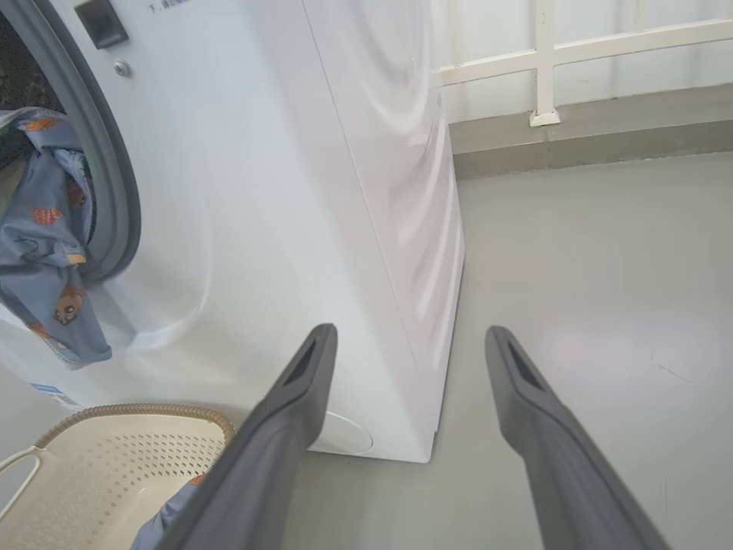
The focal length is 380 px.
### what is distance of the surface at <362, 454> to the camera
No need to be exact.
41 cm

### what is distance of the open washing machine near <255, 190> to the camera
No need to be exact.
22 cm

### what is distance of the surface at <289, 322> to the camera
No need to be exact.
29 cm

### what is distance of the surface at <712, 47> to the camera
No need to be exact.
81 cm

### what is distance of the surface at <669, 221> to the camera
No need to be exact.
61 cm

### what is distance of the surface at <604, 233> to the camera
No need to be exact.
64 cm

